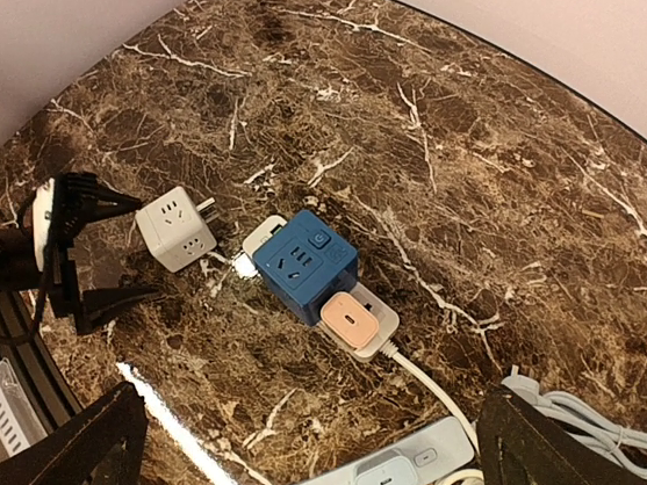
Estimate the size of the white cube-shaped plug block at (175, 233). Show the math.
Real size ≈ 7.1 cm
Edges: (155, 199), (192, 261)
Size in pixels = √((192 - 155)² + (261 - 199)²) = 72 px
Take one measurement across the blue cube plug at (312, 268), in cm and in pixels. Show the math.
Real size ≈ 6.3 cm
Edges: (277, 232), (335, 292)
Size in pixels = √((335 - 277)² + (292 - 232)²) = 83 px
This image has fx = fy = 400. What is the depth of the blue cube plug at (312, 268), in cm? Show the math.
Depth = focal length · real size / size in pixels = 400 · 6.3 / 83 = 30.4 cm
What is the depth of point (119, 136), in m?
0.50
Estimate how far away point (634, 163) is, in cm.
40.2
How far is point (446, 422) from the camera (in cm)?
27.7
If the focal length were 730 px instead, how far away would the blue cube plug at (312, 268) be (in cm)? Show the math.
Depth = focal length · real size / size in pixels = 730 · 6.3 / 83 = 55.4 cm
